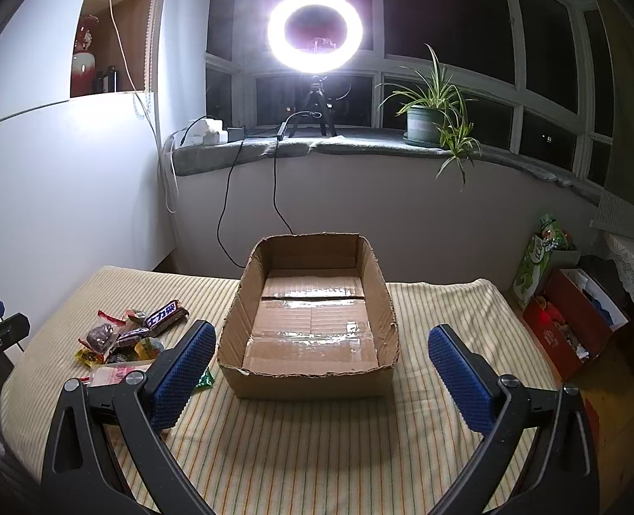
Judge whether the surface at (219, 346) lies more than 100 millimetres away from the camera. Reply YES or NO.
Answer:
YES
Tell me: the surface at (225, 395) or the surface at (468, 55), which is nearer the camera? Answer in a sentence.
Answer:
In the depth comparison of the surface at (225, 395) and the surface at (468, 55), the closer one is the surface at (225, 395).
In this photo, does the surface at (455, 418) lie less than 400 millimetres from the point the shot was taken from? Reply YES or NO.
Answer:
YES
